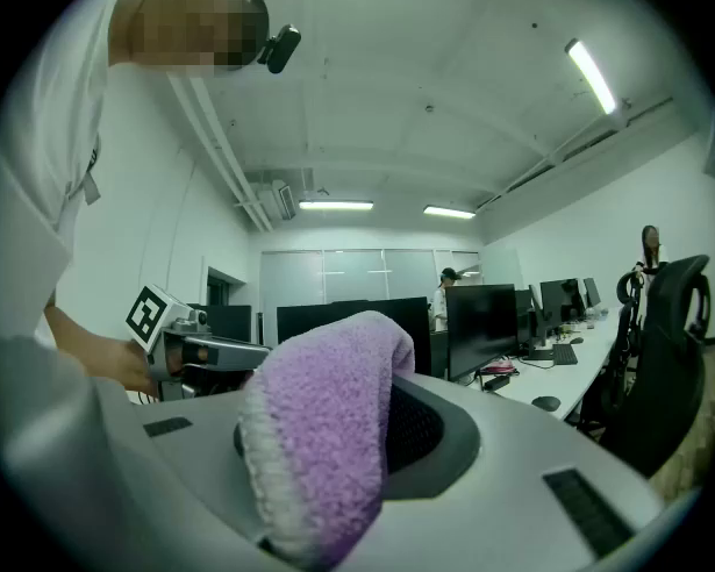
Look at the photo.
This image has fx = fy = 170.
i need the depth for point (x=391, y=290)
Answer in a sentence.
The camera sees point (x=391, y=290) at a depth of 3.40 m.
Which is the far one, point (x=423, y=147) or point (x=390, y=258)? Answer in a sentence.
For point (x=423, y=147) versus point (x=390, y=258), the deeper object is point (x=390, y=258).
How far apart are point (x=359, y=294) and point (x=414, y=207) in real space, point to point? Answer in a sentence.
Measured point to point, point (x=359, y=294) and point (x=414, y=207) are 2.44 m apart.
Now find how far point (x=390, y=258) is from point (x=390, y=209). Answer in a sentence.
A straight line from point (x=390, y=209) to point (x=390, y=258) would be 1.16 m long.
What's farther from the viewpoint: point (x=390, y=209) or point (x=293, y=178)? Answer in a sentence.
Comparing how far point (x=390, y=209) and point (x=293, y=178) are from the camera, the farther is point (x=390, y=209).
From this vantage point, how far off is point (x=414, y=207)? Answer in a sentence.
From the look of it, point (x=414, y=207) is 3.81 m from the camera.
